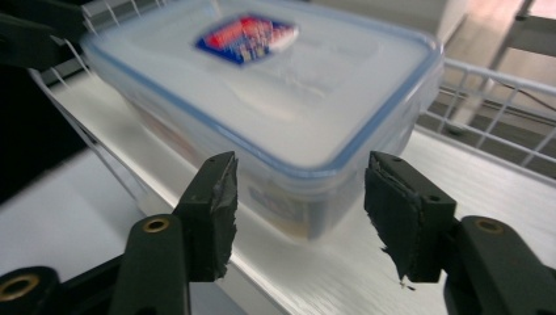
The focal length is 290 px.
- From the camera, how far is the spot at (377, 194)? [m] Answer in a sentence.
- The camera sees the spot at (377, 194) at a depth of 0.084 m.
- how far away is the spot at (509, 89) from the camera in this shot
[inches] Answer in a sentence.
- From the lens, the spot at (509, 89) is about 59.4 in away.
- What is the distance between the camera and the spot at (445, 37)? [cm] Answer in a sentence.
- The spot at (445, 37) appears at a camera distance of 164.6 cm.
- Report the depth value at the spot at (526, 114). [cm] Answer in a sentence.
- From the viewpoint of this photo, the spot at (526, 114) is 139.0 cm away.
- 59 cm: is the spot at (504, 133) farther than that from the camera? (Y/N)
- Y.
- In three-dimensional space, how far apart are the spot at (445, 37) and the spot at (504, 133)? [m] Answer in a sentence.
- Between the spot at (445, 37) and the spot at (504, 133), the distance is 0.672 m.
